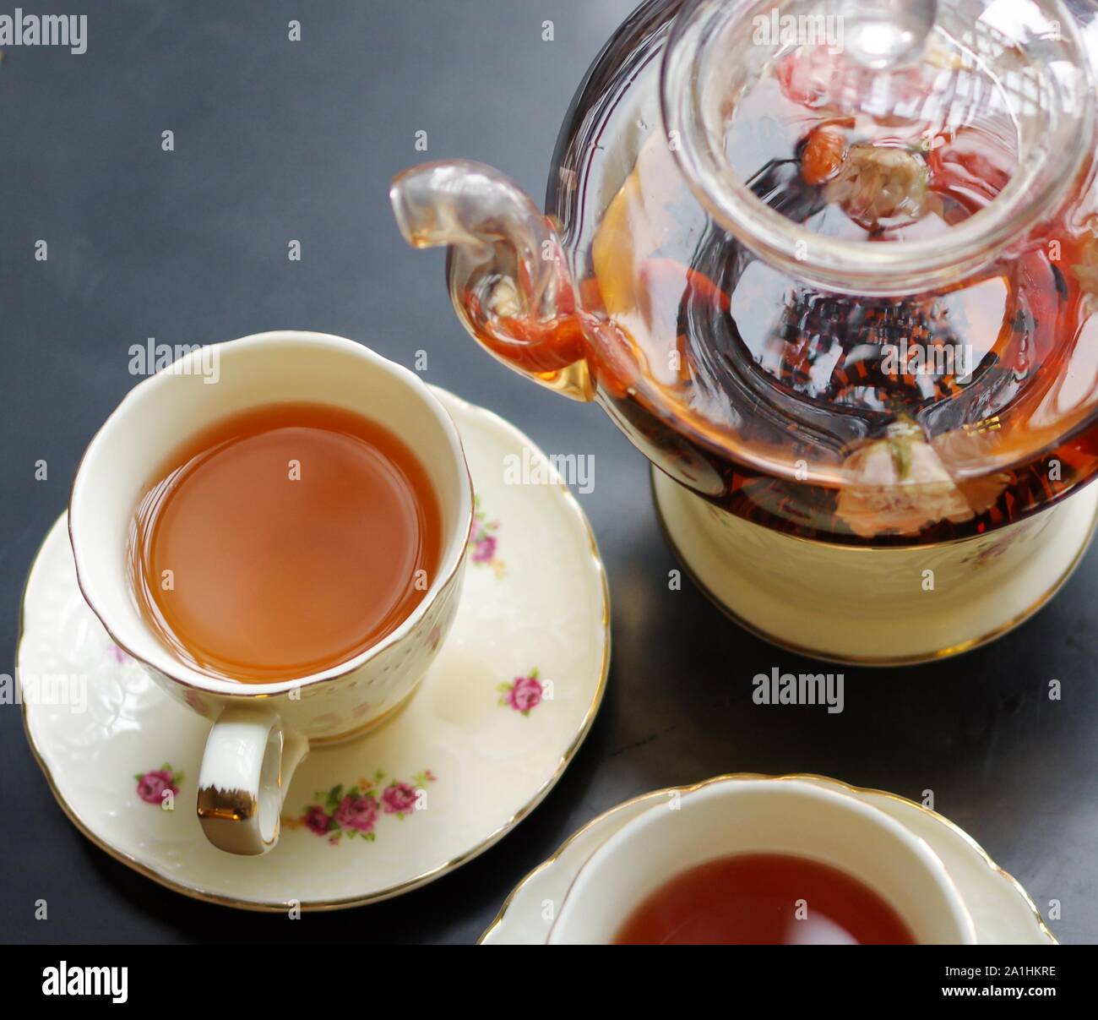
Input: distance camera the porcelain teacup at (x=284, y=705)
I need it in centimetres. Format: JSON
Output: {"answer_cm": 47.4}
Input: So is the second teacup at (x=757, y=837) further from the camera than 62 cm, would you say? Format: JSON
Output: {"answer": false}
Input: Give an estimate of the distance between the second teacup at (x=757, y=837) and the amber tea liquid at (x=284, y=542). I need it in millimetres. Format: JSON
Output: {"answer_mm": 132}
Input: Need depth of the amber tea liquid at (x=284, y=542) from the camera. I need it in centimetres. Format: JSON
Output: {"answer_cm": 51.1}
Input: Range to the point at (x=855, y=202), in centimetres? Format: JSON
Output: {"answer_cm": 47.1}
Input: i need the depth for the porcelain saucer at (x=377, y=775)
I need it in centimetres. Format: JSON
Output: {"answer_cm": 52.3}
